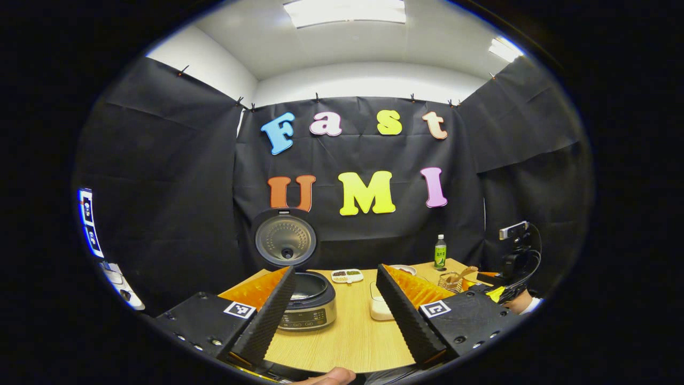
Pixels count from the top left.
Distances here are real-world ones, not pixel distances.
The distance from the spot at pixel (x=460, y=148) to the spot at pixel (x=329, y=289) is 1407mm.
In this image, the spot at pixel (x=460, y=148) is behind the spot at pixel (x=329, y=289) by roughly 665mm.
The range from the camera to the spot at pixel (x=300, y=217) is 528mm.
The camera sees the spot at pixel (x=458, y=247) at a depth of 992mm.
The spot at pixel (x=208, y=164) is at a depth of 853mm.
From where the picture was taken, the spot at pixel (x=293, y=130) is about 1169mm away.
